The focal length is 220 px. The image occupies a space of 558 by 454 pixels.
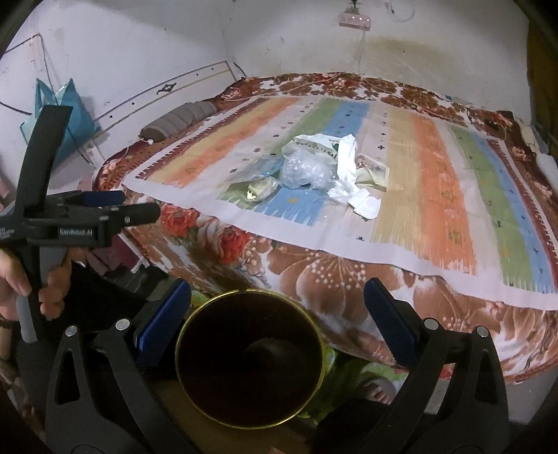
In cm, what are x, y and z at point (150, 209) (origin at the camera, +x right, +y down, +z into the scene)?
(-11.0, -1.0, 16.3)

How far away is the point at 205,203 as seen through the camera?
17.46 inches

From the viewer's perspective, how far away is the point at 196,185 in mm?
503

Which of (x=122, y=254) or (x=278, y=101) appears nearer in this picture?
(x=122, y=254)

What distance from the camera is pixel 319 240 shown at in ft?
1.109

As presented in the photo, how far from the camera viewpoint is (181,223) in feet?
1.440

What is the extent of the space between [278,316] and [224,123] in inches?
30.71

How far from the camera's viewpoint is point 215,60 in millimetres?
1187

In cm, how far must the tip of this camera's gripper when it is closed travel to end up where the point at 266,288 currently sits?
23.9

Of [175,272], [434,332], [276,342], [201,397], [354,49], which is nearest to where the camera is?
[434,332]

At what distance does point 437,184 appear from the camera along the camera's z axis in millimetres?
403

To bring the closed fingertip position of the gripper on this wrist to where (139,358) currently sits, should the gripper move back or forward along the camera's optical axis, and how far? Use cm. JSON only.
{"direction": "back", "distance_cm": 6.9}

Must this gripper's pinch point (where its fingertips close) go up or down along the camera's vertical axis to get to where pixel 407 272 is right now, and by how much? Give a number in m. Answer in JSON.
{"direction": "down", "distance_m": 0.040}

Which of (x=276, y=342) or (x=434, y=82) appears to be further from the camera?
(x=434, y=82)

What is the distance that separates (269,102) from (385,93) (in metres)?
0.624

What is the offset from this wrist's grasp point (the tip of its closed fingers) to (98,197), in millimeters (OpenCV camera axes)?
(-212, -64, 58)

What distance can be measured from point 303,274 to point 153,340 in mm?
263

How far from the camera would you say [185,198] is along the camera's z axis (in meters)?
0.471

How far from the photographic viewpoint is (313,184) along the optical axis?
0.418 meters

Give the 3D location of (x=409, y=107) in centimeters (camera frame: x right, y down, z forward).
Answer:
(64.3, -54.9, 78.2)

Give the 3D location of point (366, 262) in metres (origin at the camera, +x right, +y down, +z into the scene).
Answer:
(0.131, 0.062, 0.293)

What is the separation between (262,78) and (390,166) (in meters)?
1.248

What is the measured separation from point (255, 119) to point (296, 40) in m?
0.788

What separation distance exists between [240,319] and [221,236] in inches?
7.48

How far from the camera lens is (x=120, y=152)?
78.1 centimetres

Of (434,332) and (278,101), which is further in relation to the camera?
(278,101)

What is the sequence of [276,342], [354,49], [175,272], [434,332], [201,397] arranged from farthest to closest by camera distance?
[354,49]
[175,272]
[276,342]
[201,397]
[434,332]
